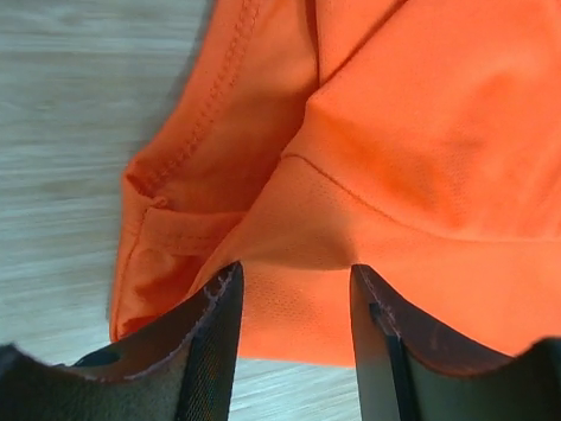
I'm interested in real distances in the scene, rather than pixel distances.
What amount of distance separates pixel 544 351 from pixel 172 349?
6.0 centimetres

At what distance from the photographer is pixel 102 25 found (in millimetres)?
124

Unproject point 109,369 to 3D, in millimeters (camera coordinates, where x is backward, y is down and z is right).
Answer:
(-68, 23, -25)

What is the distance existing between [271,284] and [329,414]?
3.38 inches

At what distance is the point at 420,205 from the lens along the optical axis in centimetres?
16.3

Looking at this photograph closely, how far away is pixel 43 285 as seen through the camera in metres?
0.141

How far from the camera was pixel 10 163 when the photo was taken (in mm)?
127

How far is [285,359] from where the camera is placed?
6.91 inches

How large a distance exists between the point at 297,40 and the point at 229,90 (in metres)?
0.026

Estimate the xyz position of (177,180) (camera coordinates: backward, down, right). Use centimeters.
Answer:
(-14.3, -0.9, -3.1)

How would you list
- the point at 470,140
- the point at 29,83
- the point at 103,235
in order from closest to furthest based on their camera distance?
1. the point at 29,83
2. the point at 103,235
3. the point at 470,140

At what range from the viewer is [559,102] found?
0.593 ft

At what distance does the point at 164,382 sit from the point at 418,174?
12.3cm

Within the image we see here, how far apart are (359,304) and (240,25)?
85 millimetres

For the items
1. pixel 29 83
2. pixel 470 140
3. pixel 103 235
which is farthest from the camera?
pixel 470 140

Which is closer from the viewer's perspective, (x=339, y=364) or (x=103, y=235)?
(x=103, y=235)

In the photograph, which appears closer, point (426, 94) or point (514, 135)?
point (426, 94)

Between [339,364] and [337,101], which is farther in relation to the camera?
[339,364]

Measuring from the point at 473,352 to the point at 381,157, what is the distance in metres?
0.093

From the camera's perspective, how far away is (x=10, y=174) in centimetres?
12.8

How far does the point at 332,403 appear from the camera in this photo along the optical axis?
8.07 inches

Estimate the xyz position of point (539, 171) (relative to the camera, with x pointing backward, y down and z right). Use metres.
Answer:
(-0.185, -0.016, 0.107)

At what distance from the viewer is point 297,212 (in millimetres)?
150
